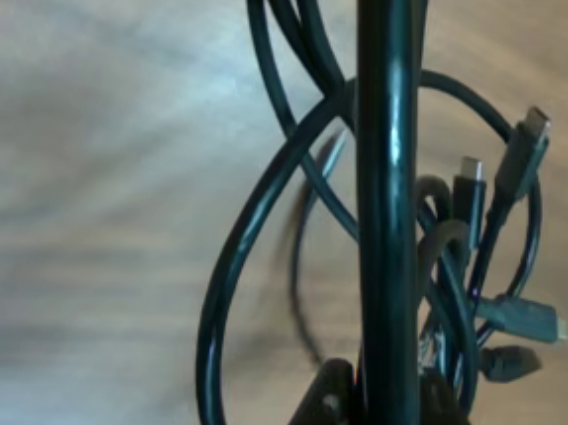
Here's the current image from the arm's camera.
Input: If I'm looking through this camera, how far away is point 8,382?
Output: The depth is 31.5cm.
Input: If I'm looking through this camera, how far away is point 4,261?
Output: The depth is 31.1cm.
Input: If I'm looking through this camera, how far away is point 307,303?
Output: The depth is 35.2cm.
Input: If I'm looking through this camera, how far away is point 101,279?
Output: The depth is 32.3cm.
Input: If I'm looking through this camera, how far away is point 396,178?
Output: The depth is 6.5cm.
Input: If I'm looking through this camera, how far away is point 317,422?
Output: The depth is 7.5cm.
